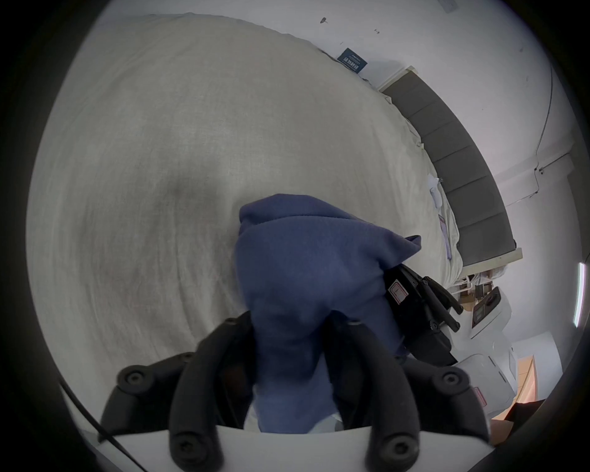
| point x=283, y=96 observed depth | 19.6 centimeters |
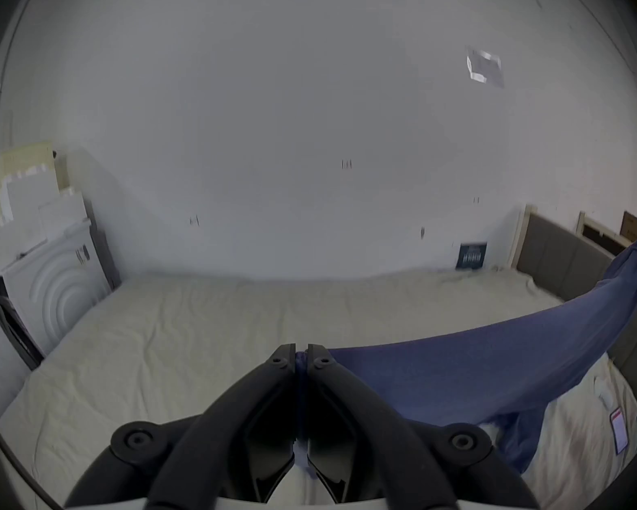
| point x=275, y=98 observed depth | 69.4 centimeters |
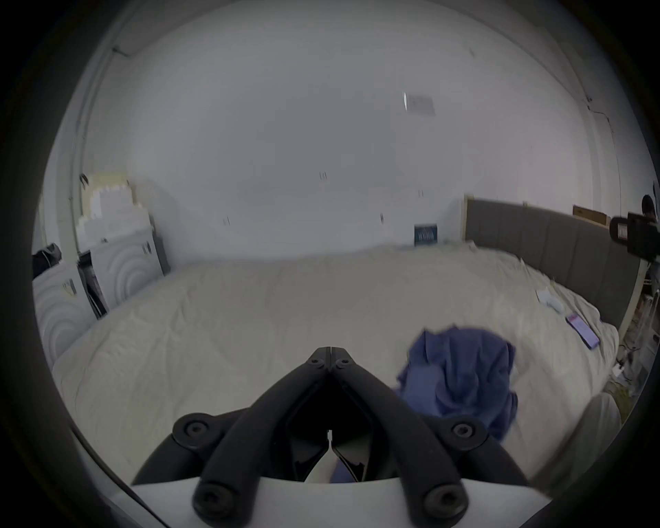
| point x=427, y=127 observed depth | 95.6 centimeters |
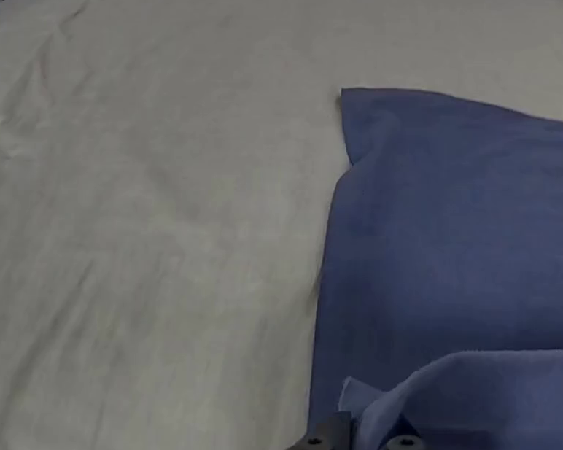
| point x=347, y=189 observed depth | 28.1 centimeters |
